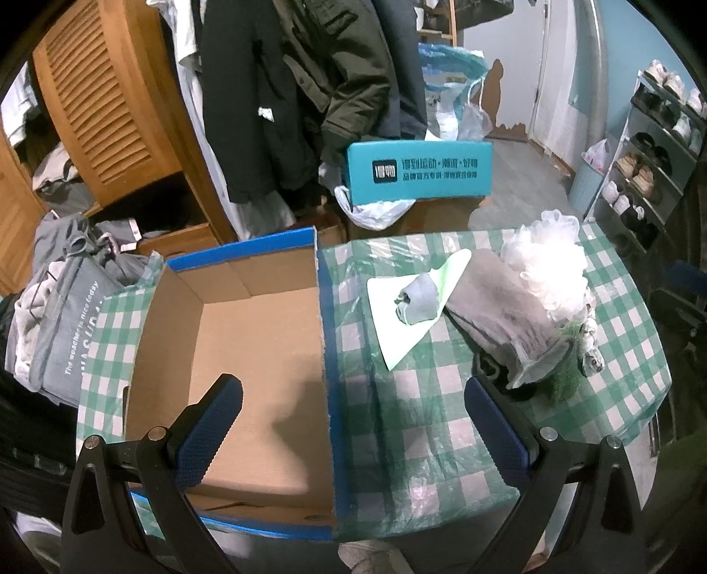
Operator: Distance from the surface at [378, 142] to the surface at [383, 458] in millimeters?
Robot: My estimate is 538 millimeters.
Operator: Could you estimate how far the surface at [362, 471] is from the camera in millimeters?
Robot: Estimated at 249 millimeters.
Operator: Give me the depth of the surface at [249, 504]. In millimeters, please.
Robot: The depth is 226 millimeters.
